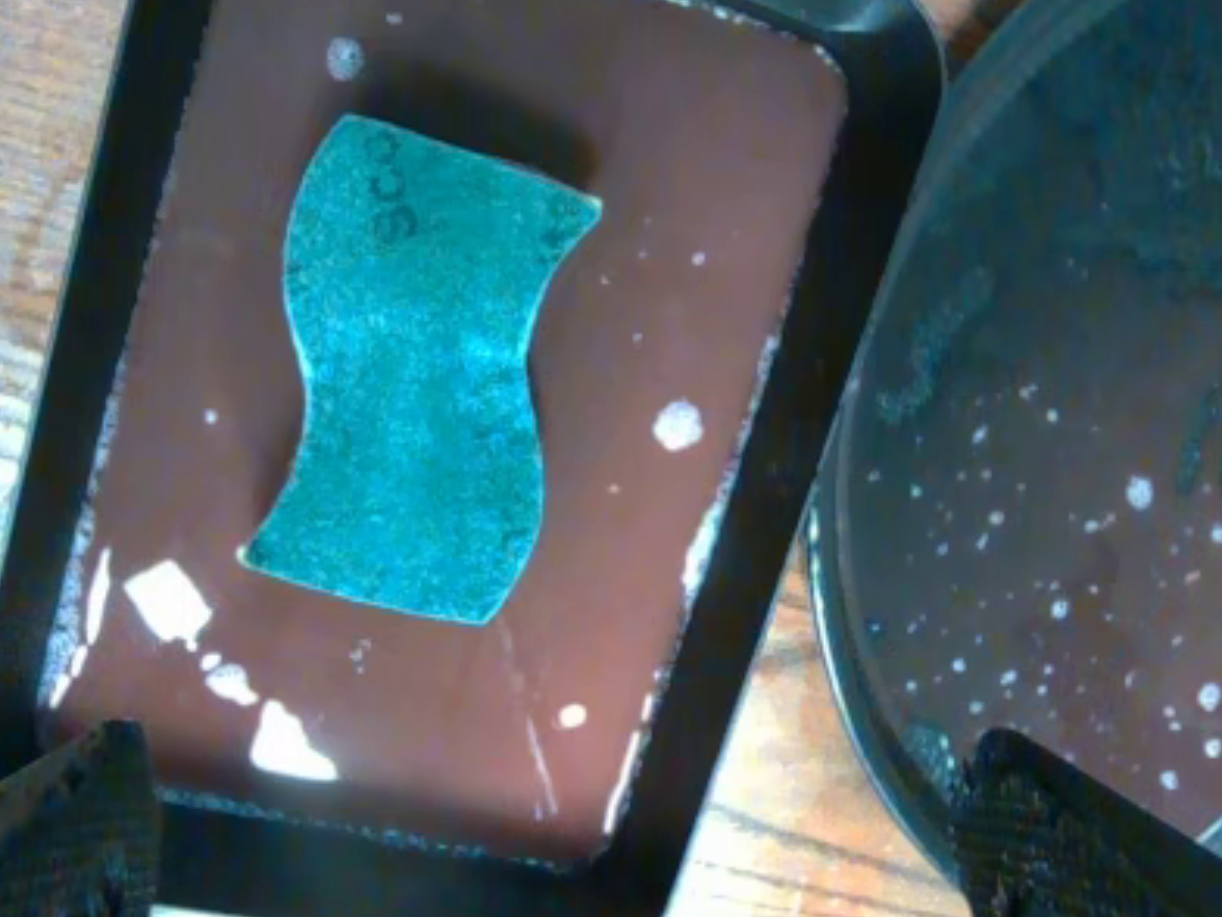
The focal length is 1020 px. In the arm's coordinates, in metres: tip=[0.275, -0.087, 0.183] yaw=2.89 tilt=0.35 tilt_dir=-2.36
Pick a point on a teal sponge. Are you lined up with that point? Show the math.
Teal sponge: at (416, 375)
Going straight down, the gripper lands at: (435, 455)
Gap right in the image ≈ -0.005 m
Gap up in the image ≈ 0.020 m
Image right, in the arm's axes = (cos(yaw), sin(yaw)) = (cos(2.89), sin(2.89)) = (-0.969, 0.249)
Image up, in the arm's axes = (-sin(yaw), cos(yaw)) = (-0.249, -0.969)
Move = gap right · image right + gap up · image up = -0.005 · (-0.969, 0.249) + 0.020 · (-0.249, -0.969) = (0.000, -0.021) m
Target = tip + move = (0.275, -0.087) + (0.000, -0.021) = (0.275, -0.108) m
Length of the move = √(0.000² + (-0.021)²) = 0.021 m
Lined up (within 0.02 m)? 0.021 ≥ 0.02, so no
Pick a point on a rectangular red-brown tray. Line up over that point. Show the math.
Rectangular red-brown tray: at (787, 266)
Going straight down, the gripper lands at: (435, 455)
Gap right in the image ≈ 0.101 m
Gap up in the image ≈ 0.048 m
Image right, in the arm's axes = (cos(yaw), sin(yaw)) = (cos(2.89), sin(2.89)) = (-0.969, 0.249)
Image up, in the arm's axes = (-sin(yaw), cos(yaw)) = (-0.249, -0.969)
Move = gap right · image right + gap up · image up = 0.101 · (-0.969, 0.249) + 0.048 · (-0.249, -0.969) = (-0.110, -0.021) m
Target = tip + move = (0.275, -0.087) + (-0.110, -0.021) = (0.165, -0.108) m
Length of the move = √((-0.110)² + (-0.021)²) = 0.112 m
Lined up already (within 0.02 m)? 0.112 ≥ 0.02, so no
